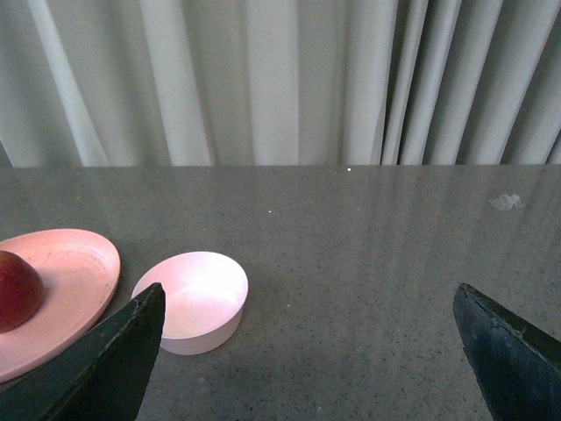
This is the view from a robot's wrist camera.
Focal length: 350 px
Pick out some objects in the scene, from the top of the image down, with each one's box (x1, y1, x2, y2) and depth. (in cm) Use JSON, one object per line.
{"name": "gray curtain", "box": [0, 0, 561, 167], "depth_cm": 61.6}
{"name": "pink plate", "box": [0, 229, 120, 382], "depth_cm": 45.1}
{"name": "dark red apple", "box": [0, 250, 44, 333], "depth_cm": 36.7}
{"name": "pink bowl", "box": [132, 252, 248, 355], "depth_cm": 41.7}

